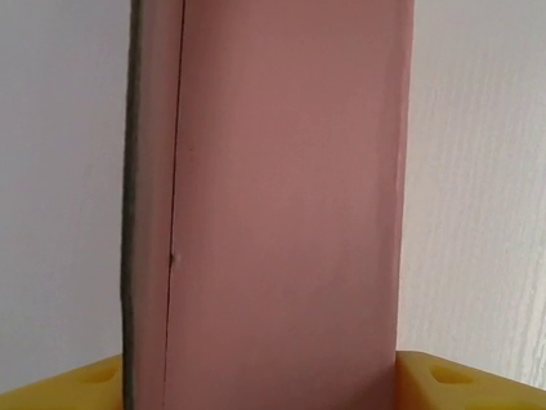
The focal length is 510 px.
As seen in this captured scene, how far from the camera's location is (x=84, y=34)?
19.7cm

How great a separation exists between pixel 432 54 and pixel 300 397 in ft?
0.457

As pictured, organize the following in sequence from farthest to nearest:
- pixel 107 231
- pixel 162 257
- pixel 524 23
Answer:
pixel 107 231 > pixel 524 23 > pixel 162 257

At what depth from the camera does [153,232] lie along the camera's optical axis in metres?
0.077

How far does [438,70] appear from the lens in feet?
0.592

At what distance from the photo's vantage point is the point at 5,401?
72mm

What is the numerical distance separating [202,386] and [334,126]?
0.156ft

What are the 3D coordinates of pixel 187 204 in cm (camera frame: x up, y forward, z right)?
(0.0, 8.1, -1.4)

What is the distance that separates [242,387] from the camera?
83mm

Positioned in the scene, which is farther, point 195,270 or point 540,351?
point 540,351

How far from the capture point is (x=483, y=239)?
0.181 meters

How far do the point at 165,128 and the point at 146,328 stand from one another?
3.1 cm

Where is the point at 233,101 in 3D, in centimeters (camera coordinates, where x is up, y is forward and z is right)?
(1.7, 8.2, -0.6)

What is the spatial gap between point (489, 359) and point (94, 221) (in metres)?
0.156

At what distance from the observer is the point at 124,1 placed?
0.637 feet

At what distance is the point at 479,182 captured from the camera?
180 millimetres

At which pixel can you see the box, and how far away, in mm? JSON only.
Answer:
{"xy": [278, 179], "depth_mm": 84}
